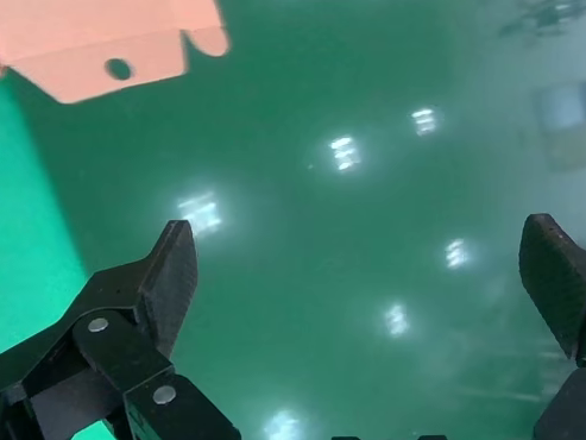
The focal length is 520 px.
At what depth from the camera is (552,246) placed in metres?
0.127

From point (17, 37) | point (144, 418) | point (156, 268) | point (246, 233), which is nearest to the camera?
point (144, 418)

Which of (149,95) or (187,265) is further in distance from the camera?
(149,95)

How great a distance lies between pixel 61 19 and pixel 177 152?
0.188 meters

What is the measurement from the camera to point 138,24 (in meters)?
0.486

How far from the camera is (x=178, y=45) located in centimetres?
51.6

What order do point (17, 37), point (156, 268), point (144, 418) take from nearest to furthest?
point (144, 418) → point (156, 268) → point (17, 37)

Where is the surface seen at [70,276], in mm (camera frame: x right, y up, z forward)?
(-205, -52, 494)

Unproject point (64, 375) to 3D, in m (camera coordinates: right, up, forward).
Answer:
(-0.041, -0.028, 0.097)

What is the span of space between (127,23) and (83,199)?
17.0 cm

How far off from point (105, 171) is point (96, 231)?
60 mm

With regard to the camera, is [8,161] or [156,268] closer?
[156,268]

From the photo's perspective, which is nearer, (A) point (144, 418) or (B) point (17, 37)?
(A) point (144, 418)

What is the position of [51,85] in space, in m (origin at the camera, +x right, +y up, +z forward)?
(-0.197, 0.111, 0.432)

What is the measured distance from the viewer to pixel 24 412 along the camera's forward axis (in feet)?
0.301

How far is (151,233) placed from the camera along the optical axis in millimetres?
561

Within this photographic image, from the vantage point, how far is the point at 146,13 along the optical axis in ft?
1.616

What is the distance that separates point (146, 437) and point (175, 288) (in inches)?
2.10

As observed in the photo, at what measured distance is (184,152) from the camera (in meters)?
0.597

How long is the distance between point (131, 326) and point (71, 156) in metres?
0.448

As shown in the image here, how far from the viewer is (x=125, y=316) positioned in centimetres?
10.9

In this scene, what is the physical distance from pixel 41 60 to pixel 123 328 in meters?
0.399

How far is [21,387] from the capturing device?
3.59 inches
